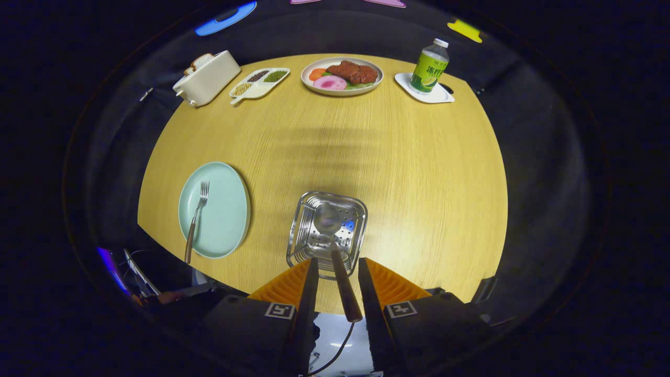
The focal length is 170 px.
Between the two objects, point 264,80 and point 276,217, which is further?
point 264,80

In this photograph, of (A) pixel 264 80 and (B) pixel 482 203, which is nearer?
(B) pixel 482 203

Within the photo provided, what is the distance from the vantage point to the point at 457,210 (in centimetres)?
25.5

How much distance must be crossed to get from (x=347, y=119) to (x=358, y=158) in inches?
4.07

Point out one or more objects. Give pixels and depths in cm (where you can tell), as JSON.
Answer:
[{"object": "toaster", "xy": [207, 78]}, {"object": "fork", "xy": [189, 242]}, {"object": "divided dish", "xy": [260, 83], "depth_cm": 33.4}, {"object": "bottle", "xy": [428, 67]}, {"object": "white coaster", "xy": [443, 95], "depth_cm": 30.1}, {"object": "spoon", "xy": [335, 246]}]

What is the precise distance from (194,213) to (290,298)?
33.7 cm

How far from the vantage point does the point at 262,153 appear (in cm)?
30.0

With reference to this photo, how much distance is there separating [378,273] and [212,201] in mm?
332

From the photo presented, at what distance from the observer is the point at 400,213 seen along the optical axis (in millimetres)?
264

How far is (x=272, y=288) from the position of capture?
0.294 ft

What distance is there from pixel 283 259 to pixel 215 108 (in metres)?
0.509

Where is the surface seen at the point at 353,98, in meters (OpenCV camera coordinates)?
(0.032, -0.245, 0.320)

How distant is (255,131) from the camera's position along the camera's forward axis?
31.3 cm

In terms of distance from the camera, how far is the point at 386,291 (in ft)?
0.287

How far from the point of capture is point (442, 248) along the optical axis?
0.245 m

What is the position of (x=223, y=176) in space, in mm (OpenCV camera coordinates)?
(-228, -43, 281)

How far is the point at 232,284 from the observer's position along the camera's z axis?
0.845 feet
